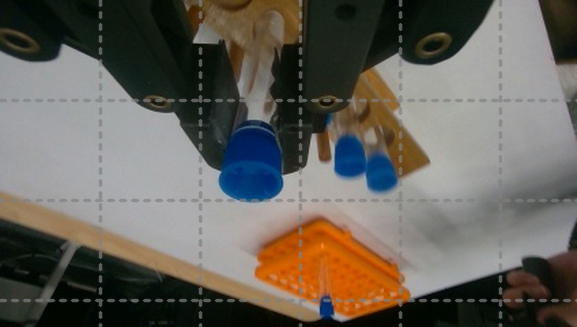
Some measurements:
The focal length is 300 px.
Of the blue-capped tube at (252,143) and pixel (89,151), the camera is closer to the blue-capped tube at (252,143).
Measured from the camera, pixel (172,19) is 0.07 m away.
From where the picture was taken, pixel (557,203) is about 0.39 m away.
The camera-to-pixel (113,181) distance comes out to 0.33 m.
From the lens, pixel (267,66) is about 0.09 m away.
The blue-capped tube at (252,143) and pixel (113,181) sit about 0.31 m from each other.
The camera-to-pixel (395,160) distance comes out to 0.20 m.
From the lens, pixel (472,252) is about 0.48 m away.
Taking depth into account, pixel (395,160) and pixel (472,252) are 0.38 m apart.
